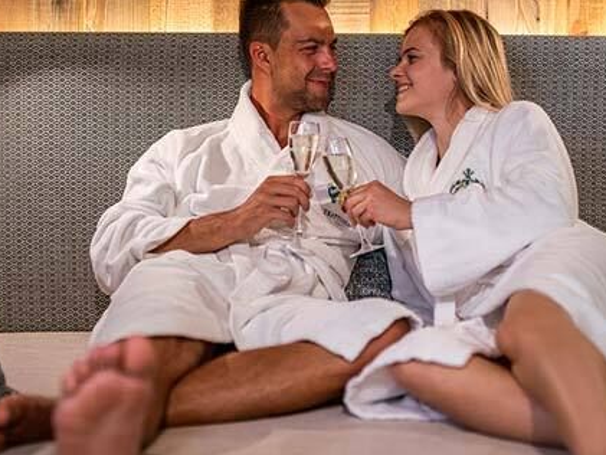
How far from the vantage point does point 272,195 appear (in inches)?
77.5

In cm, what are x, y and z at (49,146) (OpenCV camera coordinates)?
(-64, -21, 250)

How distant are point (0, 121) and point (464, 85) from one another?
1186mm

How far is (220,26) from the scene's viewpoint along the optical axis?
265 centimetres

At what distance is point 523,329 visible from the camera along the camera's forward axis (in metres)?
1.48

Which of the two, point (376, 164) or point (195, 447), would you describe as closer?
point (195, 447)

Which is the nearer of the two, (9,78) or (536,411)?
(536,411)

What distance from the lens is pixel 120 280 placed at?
6.93 feet

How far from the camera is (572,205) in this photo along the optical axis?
1879 mm

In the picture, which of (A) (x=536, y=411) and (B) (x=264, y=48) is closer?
(A) (x=536, y=411)

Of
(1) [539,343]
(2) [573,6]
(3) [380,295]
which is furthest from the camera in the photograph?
(2) [573,6]

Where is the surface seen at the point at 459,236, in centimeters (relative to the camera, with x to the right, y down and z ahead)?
(30, 2, 184)

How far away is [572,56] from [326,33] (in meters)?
0.64

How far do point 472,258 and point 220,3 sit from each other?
3.88 ft

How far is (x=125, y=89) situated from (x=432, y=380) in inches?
50.3

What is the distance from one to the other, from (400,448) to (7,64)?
1.56 meters

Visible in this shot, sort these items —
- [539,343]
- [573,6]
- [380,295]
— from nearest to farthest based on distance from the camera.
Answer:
[539,343], [380,295], [573,6]

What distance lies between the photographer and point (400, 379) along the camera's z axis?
1.62m

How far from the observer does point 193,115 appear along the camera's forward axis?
2485 mm

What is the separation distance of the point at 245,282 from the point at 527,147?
64 cm

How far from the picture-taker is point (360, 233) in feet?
7.31

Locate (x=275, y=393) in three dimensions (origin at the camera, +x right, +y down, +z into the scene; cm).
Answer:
(-5, 29, 170)

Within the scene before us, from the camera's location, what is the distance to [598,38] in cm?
247
